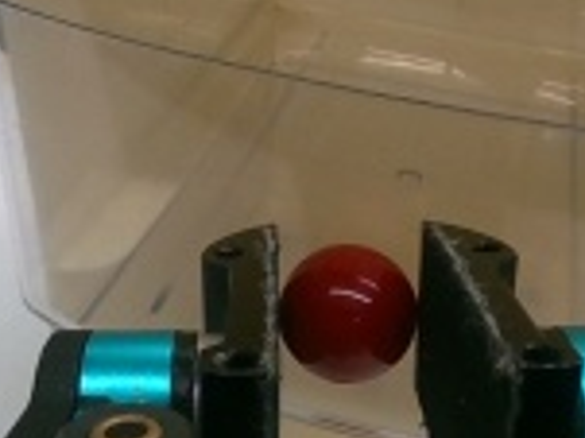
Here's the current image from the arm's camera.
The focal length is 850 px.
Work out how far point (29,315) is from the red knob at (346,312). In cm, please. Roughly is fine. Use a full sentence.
Measured point to point, point (29,315) and the red knob at (346,312) are 21 cm apart.
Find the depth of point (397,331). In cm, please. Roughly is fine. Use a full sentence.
From the viewpoint of this photo, point (397,331) is 12 cm away.
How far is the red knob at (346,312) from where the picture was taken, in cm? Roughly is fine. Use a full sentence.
As far as I can tell, the red knob at (346,312) is 11 cm from the camera.
